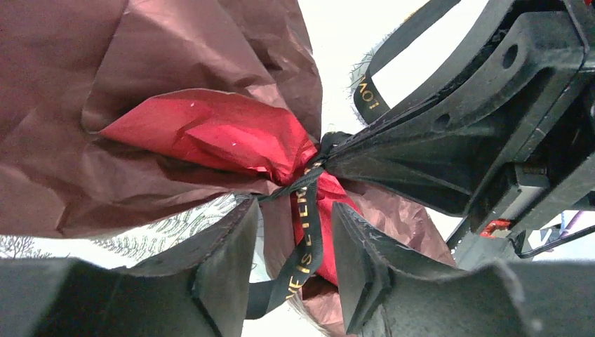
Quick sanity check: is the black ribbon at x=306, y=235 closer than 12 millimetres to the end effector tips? no
